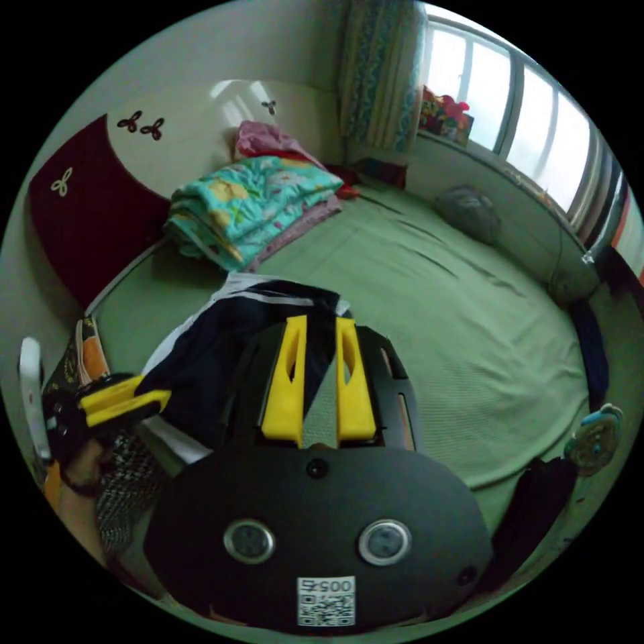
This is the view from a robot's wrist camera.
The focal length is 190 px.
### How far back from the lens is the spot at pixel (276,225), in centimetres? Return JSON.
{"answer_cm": 45.1}

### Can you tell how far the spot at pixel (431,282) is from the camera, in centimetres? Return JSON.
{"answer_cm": 50.0}

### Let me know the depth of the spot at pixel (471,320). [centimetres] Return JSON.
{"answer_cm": 43.5}

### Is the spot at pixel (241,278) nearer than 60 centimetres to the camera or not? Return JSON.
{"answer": true}

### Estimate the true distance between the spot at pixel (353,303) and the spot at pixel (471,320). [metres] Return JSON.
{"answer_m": 0.352}

